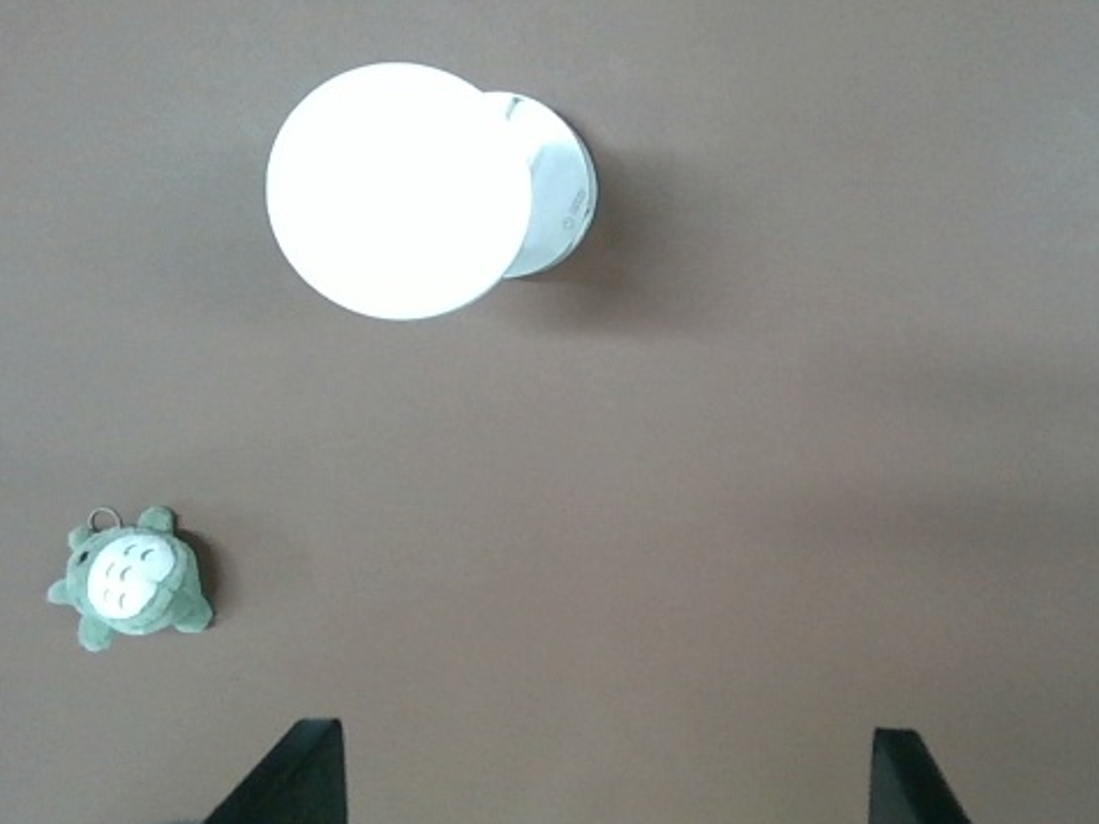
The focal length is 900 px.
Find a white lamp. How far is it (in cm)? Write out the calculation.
Pixel: (419, 188)
Endpoints: (374, 65), (477, 297)
Span in the image = sqrt((477 - 374)**2 + (297 - 65)**2) = 254 px
Physical span ~ 11.3 cm
Distance from the camera = focal length * physical span / span in the image = 900 * 11.3 / 254 = 40.0 cm
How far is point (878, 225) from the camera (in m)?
0.61
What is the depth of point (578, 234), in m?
0.60
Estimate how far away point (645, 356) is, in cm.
63.3
